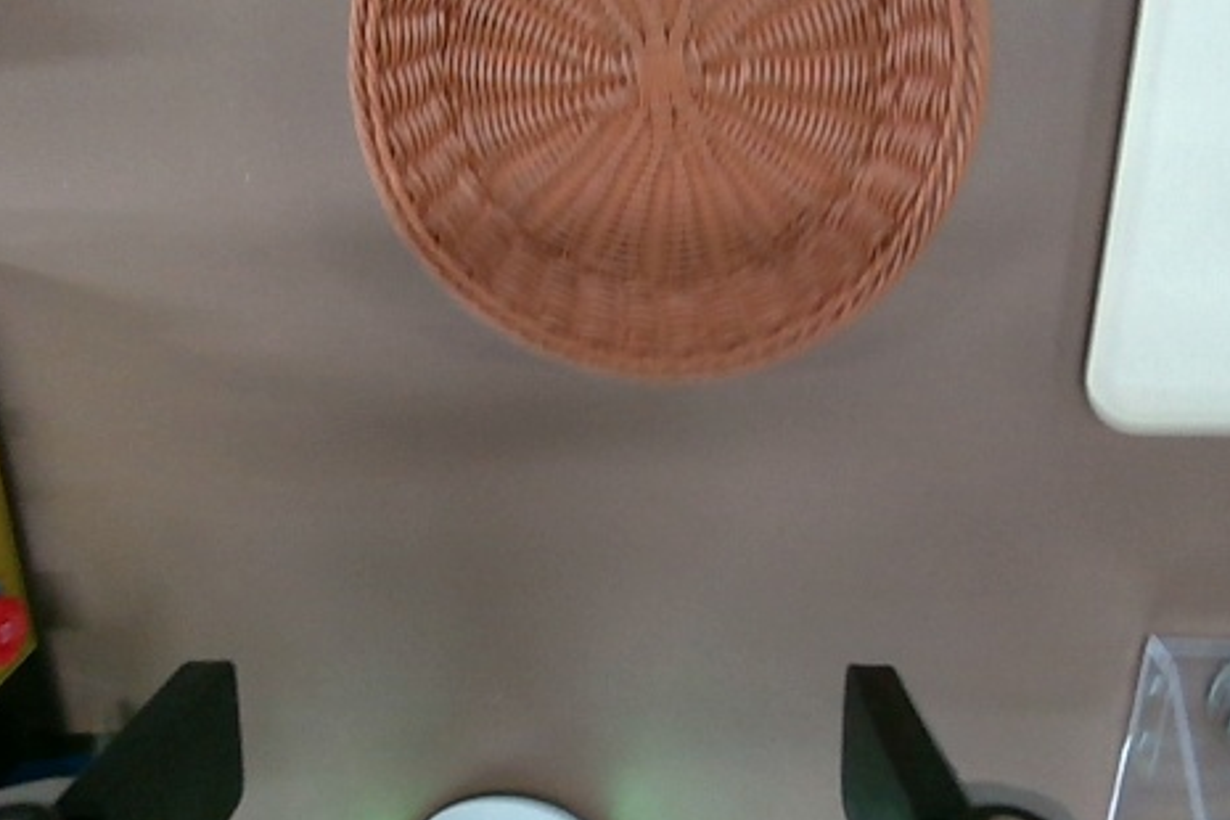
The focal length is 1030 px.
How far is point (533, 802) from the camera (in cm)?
67.3
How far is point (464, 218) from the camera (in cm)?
52.4
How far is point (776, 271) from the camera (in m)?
0.53
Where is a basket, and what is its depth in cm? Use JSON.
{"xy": [667, 56], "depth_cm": 50.6}
